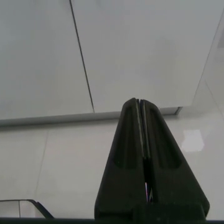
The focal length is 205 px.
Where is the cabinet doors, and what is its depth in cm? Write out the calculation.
Location: (144, 50)
Opposite edges: (83, 56), (207, 56)
Apparent size = 207 − 83 = 124 px
Real size ≈ 40.1 cm
Distance from the camera = focal length × real size / apparent size = 205 × 40.1 / 124 = 66.3 cm
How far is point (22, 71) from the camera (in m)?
0.644
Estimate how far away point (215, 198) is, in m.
0.699
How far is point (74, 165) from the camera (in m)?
0.777
